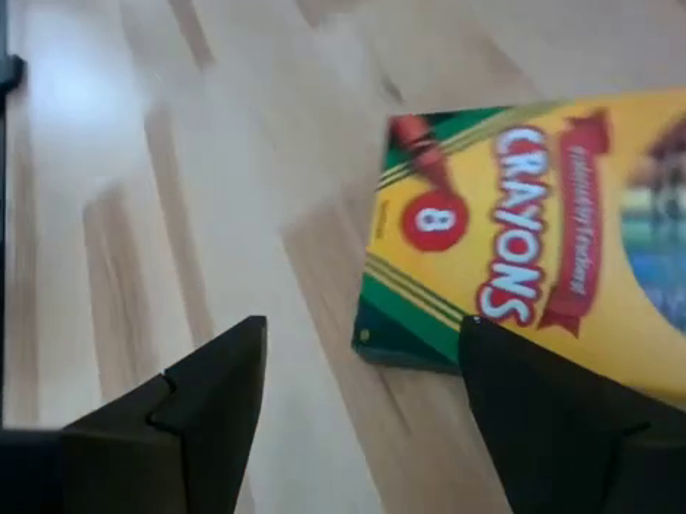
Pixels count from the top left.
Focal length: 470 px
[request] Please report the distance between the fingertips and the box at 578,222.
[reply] 0.053 m
